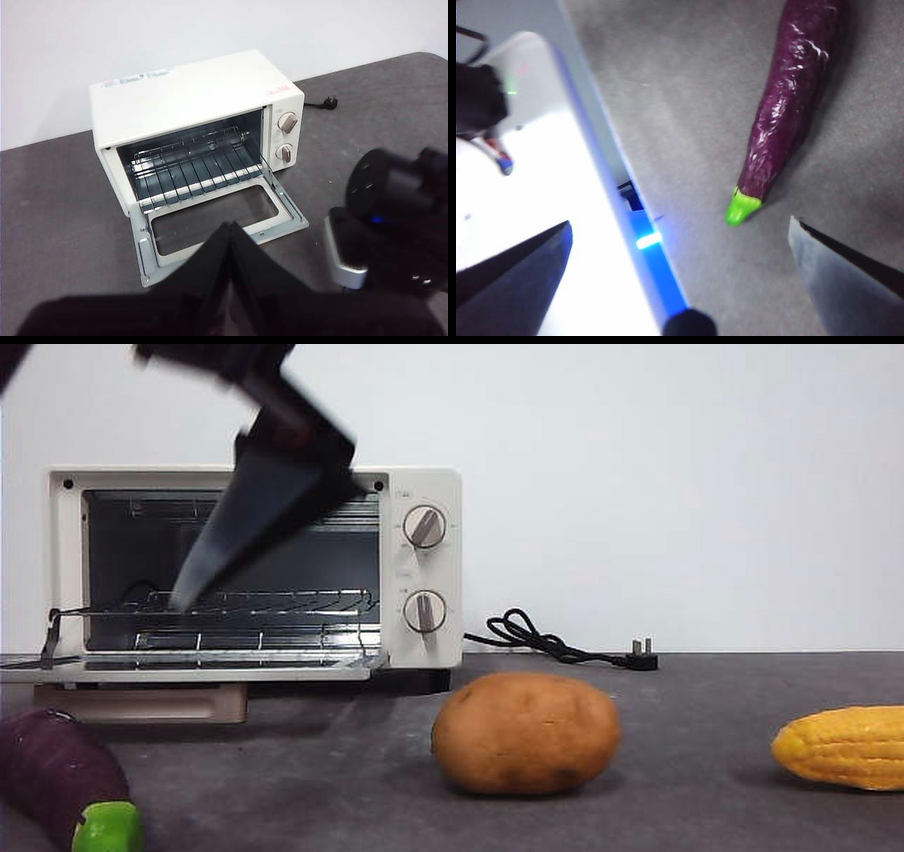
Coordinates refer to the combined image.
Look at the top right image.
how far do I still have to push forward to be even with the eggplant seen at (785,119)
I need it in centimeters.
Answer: 9.1 cm.
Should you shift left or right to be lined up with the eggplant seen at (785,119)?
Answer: Right.
